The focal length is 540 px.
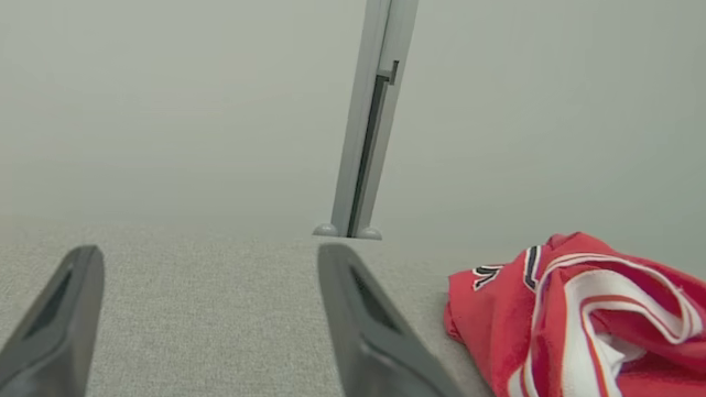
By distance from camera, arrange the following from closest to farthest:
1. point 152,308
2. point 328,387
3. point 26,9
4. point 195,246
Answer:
point 328,387 < point 152,308 < point 195,246 < point 26,9

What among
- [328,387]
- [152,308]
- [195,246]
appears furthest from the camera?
[195,246]

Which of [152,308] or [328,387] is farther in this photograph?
[152,308]

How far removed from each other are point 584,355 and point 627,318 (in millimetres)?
49

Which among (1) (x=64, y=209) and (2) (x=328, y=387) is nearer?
(2) (x=328, y=387)

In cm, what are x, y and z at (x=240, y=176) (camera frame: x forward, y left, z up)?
(83.4, 17.3, 3.5)

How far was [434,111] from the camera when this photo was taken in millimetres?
857

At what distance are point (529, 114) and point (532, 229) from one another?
188 mm

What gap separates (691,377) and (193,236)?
1.177 feet

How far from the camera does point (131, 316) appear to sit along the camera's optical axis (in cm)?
33.6

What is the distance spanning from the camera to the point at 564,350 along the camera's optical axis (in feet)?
0.933

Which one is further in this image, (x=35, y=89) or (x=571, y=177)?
(x=571, y=177)

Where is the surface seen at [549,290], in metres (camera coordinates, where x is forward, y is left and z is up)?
(0.318, -0.103, -0.050)

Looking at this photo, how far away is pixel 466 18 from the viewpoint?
0.817m

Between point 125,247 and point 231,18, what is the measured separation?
436mm

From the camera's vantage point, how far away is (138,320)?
0.332 meters

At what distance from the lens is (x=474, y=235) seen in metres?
0.940

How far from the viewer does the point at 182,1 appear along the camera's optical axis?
28.65 inches

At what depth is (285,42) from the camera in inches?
30.66

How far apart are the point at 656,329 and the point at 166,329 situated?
0.271m

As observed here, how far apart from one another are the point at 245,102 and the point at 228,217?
7.27 inches

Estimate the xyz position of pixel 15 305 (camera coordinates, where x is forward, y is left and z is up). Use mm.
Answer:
(322, 223, -72)

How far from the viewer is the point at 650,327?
31.4 cm
